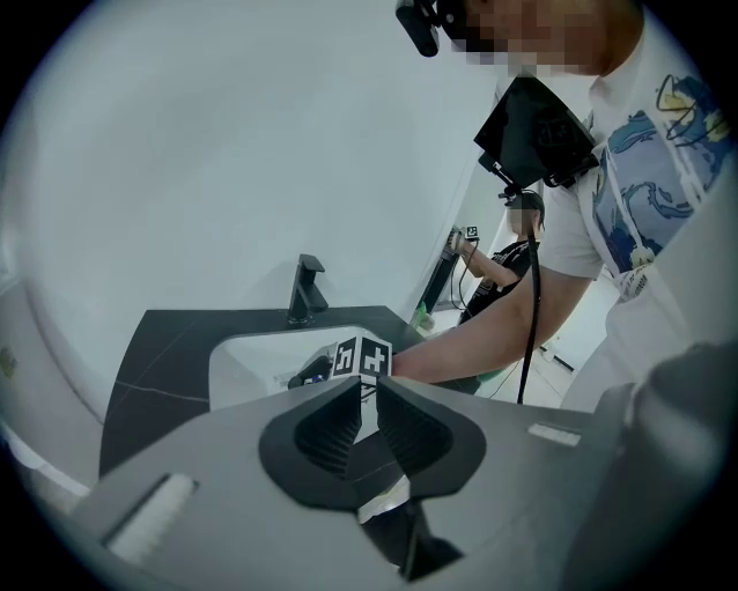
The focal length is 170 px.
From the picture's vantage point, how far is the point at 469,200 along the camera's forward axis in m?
1.190

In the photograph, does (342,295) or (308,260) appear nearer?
(308,260)

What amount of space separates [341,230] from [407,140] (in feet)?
1.225

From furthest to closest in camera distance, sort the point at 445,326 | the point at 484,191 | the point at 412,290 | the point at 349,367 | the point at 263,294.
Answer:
1. the point at 445,326
2. the point at 484,191
3. the point at 412,290
4. the point at 263,294
5. the point at 349,367

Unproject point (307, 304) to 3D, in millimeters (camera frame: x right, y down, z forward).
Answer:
(-127, 19, 348)

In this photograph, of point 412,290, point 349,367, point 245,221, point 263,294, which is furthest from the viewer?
point 412,290

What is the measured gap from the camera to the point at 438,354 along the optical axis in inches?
9.53

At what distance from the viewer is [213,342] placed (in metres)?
0.294

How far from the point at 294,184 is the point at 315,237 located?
0.147m

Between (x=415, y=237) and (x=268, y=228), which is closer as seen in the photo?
(x=268, y=228)

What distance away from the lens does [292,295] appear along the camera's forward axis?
442mm

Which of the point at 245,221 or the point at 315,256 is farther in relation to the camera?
the point at 315,256

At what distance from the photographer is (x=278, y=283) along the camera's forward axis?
451 millimetres

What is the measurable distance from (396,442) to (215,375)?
349 millimetres

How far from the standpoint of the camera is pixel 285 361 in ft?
1.381

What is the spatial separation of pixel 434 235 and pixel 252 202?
0.718 metres

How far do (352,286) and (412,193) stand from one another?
1.317 feet

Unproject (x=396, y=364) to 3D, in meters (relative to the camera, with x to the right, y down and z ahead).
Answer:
(0.044, 0.113, 0.270)

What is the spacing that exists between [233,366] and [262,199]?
0.377m

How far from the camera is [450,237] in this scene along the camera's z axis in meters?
0.823

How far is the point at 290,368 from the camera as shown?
435mm

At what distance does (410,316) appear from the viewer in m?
0.989

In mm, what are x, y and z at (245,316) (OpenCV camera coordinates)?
(-326, 56, 406)
